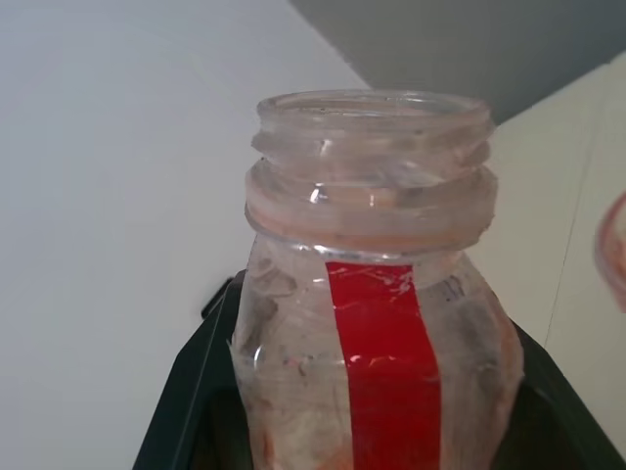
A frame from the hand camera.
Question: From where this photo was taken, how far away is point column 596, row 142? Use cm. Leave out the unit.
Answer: 45.3

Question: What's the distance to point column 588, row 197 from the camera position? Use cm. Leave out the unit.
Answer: 39.3

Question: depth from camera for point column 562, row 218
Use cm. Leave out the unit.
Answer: 40.0

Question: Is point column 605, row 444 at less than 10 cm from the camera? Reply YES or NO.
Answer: YES.

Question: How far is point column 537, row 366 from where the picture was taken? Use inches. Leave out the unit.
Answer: 2.7

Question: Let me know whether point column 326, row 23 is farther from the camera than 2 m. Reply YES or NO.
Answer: NO.

